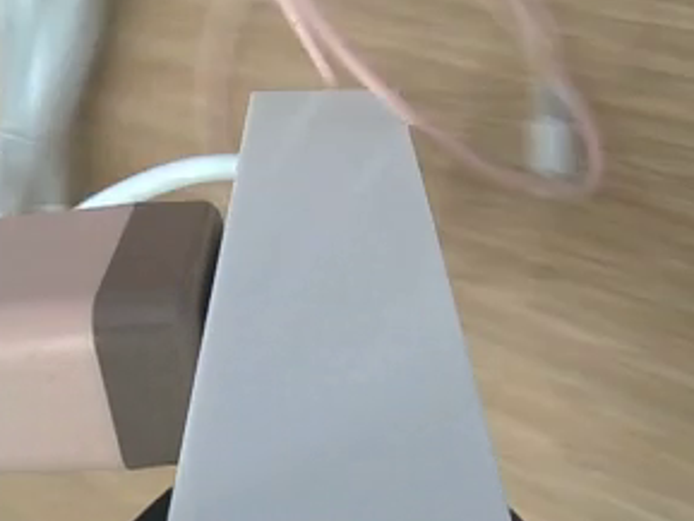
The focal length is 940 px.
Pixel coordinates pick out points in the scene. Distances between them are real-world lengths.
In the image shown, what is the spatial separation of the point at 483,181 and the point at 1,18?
0.209 meters

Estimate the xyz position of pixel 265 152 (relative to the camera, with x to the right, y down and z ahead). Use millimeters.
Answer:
(-12, -16, 146)

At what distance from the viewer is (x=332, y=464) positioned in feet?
0.293

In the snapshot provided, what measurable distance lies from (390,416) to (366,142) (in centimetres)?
6.5

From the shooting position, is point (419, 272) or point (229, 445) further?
point (419, 272)

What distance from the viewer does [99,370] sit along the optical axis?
0.116m

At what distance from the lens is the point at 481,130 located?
0.276 meters

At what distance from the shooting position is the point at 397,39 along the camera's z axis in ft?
0.965

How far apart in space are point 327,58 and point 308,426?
0.749 feet

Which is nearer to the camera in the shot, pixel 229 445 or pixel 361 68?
pixel 229 445

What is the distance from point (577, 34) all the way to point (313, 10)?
0.090 metres

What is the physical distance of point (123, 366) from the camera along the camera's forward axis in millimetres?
117

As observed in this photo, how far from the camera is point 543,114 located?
26.6cm

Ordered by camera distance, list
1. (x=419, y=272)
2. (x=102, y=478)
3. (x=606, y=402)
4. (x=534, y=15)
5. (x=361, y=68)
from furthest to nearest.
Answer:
1. (x=102, y=478)
2. (x=361, y=68)
3. (x=534, y=15)
4. (x=606, y=402)
5. (x=419, y=272)

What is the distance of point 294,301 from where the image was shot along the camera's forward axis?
0.113 meters

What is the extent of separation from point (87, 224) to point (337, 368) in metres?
0.053

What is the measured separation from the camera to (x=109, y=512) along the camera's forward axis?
349mm

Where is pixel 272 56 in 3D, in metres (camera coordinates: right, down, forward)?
(-0.025, -0.066, 0.320)

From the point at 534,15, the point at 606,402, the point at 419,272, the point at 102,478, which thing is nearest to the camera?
the point at 419,272

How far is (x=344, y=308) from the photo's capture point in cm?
11.2

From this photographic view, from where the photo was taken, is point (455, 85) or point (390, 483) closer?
point (390, 483)

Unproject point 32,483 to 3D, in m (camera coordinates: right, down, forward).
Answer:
(-0.128, 0.090, 0.373)

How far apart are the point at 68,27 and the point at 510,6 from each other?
166mm
